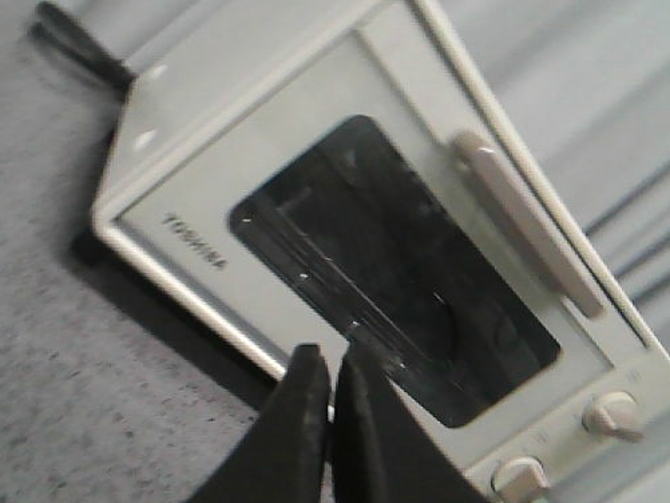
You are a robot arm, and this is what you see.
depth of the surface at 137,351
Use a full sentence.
The surface at 137,351 sits 0.333 metres from the camera.
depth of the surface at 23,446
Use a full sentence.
The surface at 23,446 sits 0.240 metres from the camera.
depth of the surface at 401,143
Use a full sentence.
The surface at 401,143 sits 0.336 metres from the camera.
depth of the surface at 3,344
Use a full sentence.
The surface at 3,344 sits 0.262 metres from the camera.
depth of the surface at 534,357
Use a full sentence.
The surface at 534,357 sits 0.414 metres from the camera.
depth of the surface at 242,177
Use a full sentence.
The surface at 242,177 sits 0.333 metres from the camera.
